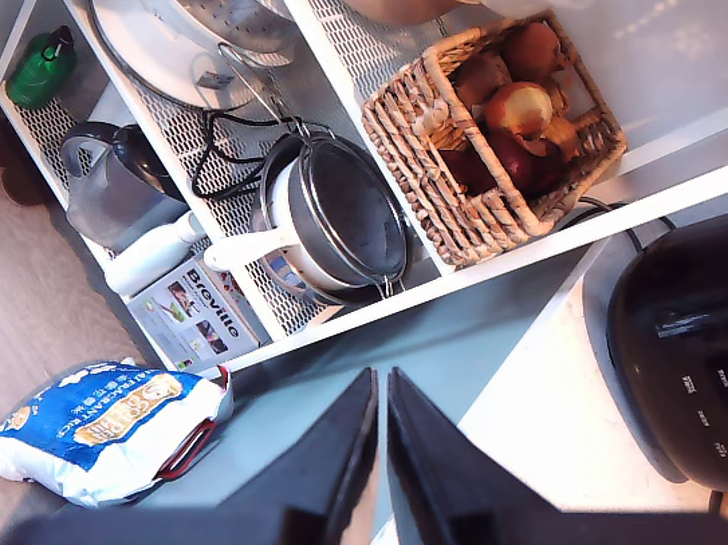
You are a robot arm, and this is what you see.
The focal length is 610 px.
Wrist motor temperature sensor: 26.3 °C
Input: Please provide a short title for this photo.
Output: Robot gripper near kitchen storage shelves
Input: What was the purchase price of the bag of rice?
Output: The price of the bag of rice cannot be determined from the photo.
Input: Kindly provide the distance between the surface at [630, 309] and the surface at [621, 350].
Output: 3.8 centimeters
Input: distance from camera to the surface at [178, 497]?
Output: 74.1 centimeters
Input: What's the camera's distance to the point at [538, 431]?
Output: 47.7 centimeters
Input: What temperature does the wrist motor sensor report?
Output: The wrist motor sensor reports a temperature of 26.3 °C.
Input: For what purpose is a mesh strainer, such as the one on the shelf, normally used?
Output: It is normally used to separate solids from liquids or to sift dry ingredients.
